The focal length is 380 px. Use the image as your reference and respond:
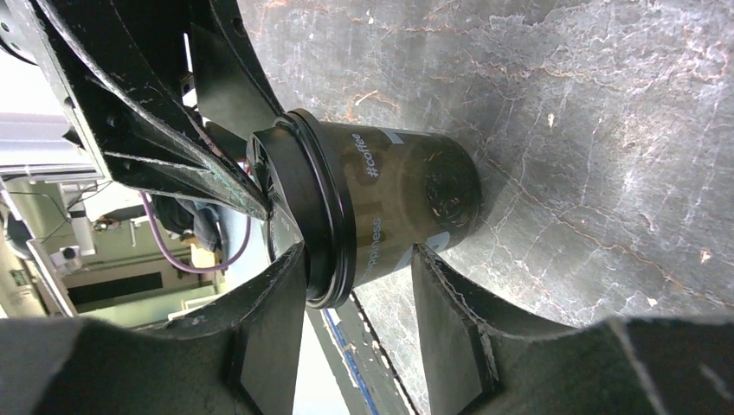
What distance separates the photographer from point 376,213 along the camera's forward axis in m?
0.147

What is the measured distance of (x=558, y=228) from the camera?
16.3 cm

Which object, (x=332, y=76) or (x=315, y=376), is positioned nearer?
(x=332, y=76)

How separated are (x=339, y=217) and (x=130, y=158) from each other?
111 mm

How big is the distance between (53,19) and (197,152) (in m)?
0.064

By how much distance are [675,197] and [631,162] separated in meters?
0.018

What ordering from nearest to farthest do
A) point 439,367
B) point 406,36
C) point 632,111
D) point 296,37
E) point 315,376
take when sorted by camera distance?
1. point 439,367
2. point 632,111
3. point 406,36
4. point 296,37
5. point 315,376

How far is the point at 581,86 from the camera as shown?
0.481 feet

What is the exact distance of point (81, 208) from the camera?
832 millimetres

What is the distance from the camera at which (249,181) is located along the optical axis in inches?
7.14

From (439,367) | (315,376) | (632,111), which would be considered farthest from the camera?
(315,376)

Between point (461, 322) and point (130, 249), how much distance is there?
5.461 meters

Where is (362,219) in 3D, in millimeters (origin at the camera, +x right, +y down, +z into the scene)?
(-1, 4, 143)

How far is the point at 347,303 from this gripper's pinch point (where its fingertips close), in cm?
22.5

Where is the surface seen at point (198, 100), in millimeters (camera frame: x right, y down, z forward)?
(-98, -64, 220)

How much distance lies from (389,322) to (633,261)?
0.629 ft

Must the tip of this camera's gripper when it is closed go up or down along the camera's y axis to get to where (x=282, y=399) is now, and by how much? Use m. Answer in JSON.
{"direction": "down", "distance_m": 0.033}

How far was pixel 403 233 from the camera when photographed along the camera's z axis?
6.25 inches

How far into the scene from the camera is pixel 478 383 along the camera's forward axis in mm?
64

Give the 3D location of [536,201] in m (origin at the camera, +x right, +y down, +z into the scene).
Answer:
(0.078, -0.003, 0.171)

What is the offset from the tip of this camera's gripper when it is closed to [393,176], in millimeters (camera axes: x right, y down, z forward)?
(13, -30, 6)

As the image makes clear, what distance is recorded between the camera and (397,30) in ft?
0.794

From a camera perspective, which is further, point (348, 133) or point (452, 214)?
point (452, 214)

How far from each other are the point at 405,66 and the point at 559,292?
0.527ft

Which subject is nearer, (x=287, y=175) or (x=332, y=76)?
(x=287, y=175)

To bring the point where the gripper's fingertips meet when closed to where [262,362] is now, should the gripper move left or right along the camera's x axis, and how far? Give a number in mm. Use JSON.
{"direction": "left", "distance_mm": 20}

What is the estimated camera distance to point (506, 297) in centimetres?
19.2
